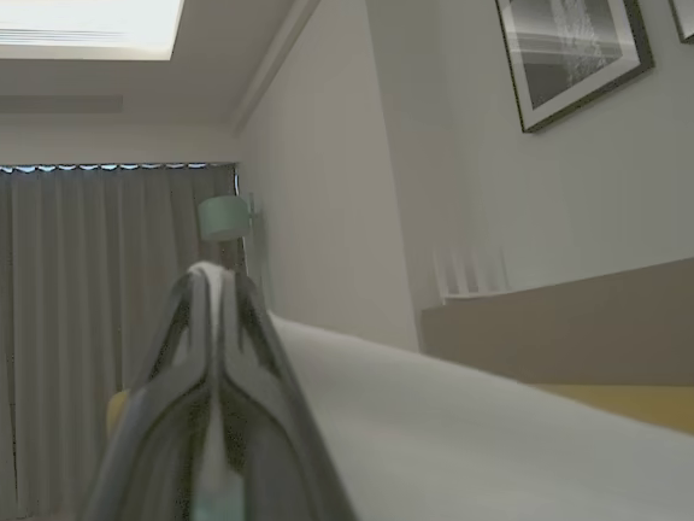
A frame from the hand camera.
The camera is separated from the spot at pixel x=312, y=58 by 8.5 feet.
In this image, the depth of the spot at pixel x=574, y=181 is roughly 5.7 feet.
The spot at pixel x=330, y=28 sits 8.0 feet from the camera.
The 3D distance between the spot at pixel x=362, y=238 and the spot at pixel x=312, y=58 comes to 3.0 feet.
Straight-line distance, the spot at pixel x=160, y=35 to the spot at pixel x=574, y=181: 6.9 feet.
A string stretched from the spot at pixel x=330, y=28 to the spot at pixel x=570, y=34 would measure 3.4 feet.
